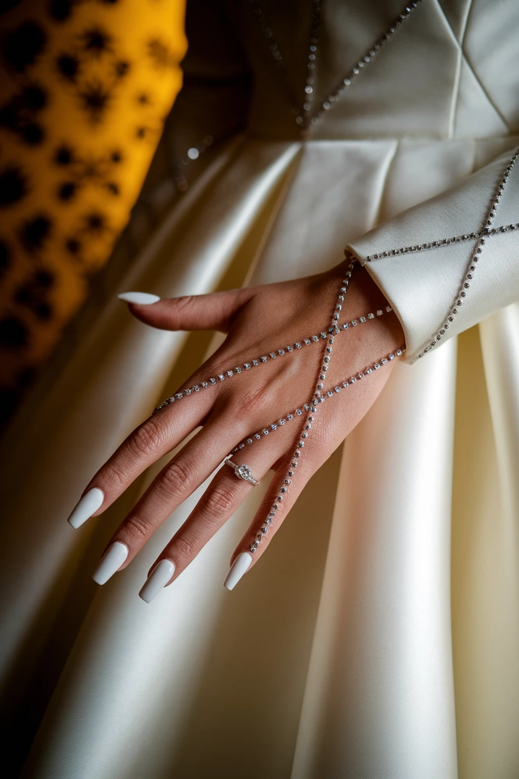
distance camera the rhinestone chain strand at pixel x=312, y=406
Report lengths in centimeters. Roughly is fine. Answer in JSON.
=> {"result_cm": 28}
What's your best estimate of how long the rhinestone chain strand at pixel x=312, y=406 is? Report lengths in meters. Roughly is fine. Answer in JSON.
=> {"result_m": 0.14}
